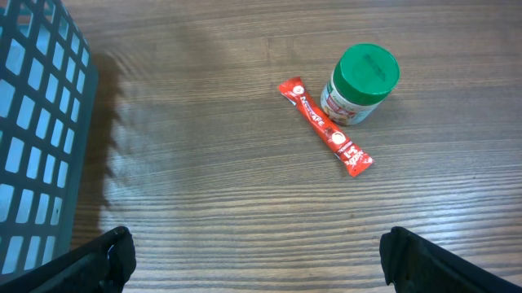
The TCP reaches the basket at x=47, y=69 after a tool-frame translation of 19.7 centimeters to the left, 3.1 centimeters up and 17.7 centimeters forward.
The TCP must translate sideways to align with the green cap at x=367, y=72, by 11.4 centimeters to the right.
The remaining forward travel before the fingers are even with the green cap at x=367, y=72 is 21.8 centimeters.
